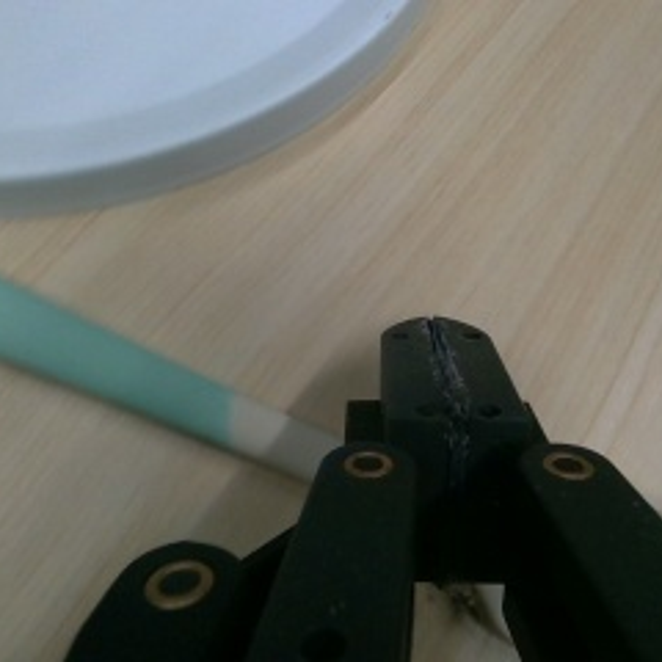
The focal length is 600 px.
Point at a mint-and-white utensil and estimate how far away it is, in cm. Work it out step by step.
Position in the image: (12, 324)
Opposite edges: (41, 376), (67, 313)
Apparent span = sqrt((67 - 41)^2 + (376 - 313)^2) = 68 px
True span ≈ 1.2 cm
Distance from the camera = focal length * true span / apparent span = 600 * 1.2 / 68 = 10.6 cm
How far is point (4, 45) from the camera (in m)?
0.12
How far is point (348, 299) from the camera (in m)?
0.12
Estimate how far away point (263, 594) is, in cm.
6.2
